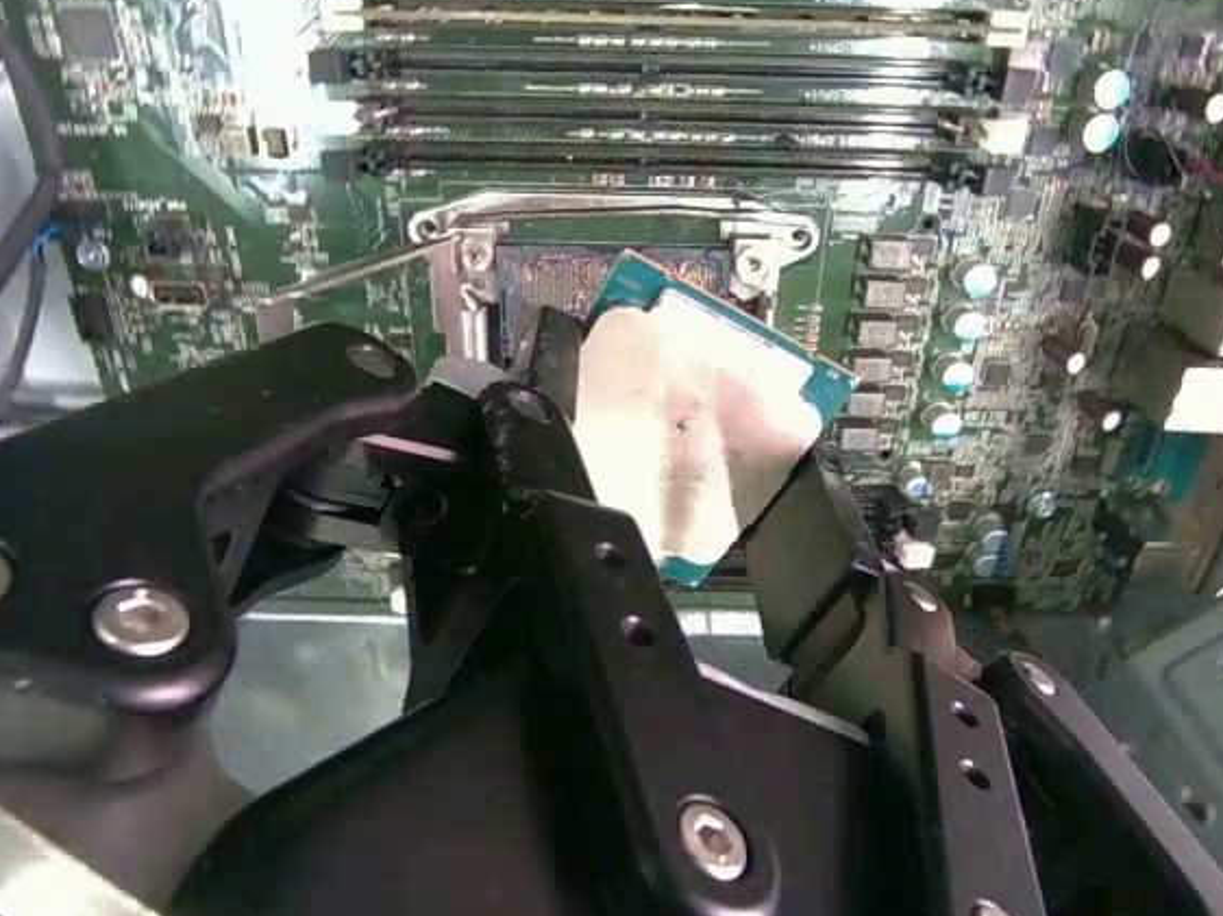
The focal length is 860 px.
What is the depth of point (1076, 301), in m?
0.226
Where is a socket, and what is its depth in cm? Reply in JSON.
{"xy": [582, 277], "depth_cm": 22.1}
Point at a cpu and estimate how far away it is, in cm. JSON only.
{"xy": [693, 431], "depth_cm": 14.3}
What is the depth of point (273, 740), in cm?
22.8
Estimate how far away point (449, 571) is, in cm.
10.9
